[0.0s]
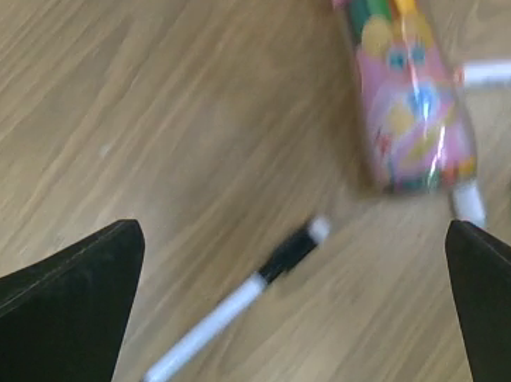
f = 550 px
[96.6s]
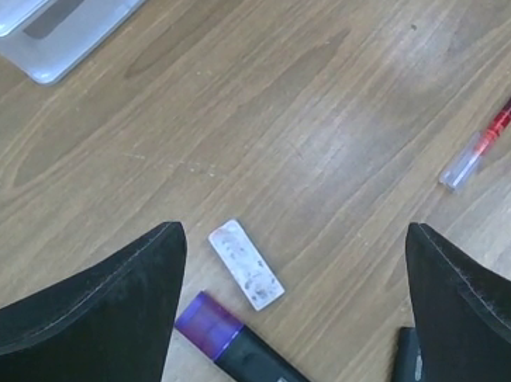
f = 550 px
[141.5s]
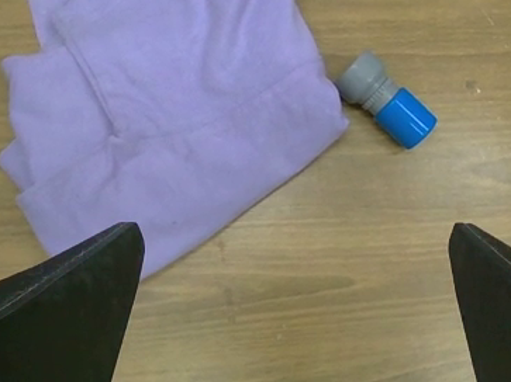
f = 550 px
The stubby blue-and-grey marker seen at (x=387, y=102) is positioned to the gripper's right.
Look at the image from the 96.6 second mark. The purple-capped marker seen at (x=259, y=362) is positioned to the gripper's left.
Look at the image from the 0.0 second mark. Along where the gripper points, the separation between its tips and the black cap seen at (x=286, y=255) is 5.4 centimeters.
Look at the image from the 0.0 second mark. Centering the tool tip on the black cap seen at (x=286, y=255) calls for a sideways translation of 0.8 centimeters to the left.
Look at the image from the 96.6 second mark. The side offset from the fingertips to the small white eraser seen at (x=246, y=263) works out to 3.5 centimeters to the left.
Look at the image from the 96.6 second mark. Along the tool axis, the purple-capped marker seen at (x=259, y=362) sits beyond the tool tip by 3.4 centimeters.
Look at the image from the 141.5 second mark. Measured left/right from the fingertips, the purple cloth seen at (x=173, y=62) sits 7.8 centimeters to the left.
